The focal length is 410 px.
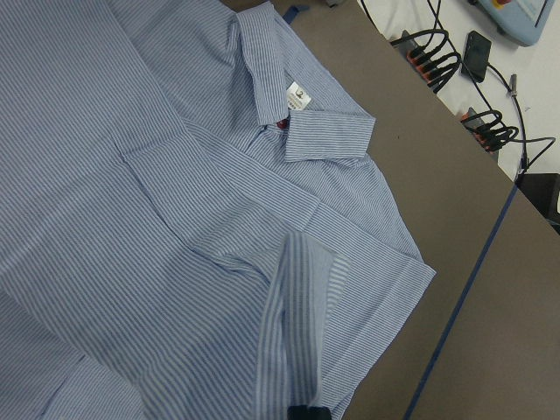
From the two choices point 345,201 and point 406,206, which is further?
point 406,206

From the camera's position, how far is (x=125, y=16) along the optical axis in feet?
1.085

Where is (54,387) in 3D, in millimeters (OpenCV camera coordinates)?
(-179, 139, 322)

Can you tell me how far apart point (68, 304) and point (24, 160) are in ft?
0.379

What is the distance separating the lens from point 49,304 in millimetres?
315

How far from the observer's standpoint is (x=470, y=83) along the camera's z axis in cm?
66.0

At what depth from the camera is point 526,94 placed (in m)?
0.735

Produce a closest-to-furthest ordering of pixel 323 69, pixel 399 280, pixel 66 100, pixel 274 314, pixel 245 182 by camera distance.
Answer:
pixel 274 314 → pixel 66 100 → pixel 245 182 → pixel 323 69 → pixel 399 280

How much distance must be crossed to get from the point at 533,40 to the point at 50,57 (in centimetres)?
74.0

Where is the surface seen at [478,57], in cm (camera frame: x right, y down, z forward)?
(32.0, -25.1, 65.6)

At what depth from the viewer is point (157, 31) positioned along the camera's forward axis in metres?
0.343

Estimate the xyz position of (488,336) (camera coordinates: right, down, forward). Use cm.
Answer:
(29.2, 17.4, 57.1)

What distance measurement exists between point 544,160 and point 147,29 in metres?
0.748

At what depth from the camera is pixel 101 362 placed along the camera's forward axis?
1.103ft

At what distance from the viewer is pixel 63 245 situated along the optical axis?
316 millimetres

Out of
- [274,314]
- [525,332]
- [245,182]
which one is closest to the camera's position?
[274,314]

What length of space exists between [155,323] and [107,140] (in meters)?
0.159

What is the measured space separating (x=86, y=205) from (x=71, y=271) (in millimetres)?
54

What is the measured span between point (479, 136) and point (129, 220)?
0.532 meters

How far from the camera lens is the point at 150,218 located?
346mm

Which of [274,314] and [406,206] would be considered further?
[406,206]

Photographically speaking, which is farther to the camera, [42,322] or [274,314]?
[42,322]

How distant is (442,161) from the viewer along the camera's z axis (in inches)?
20.12
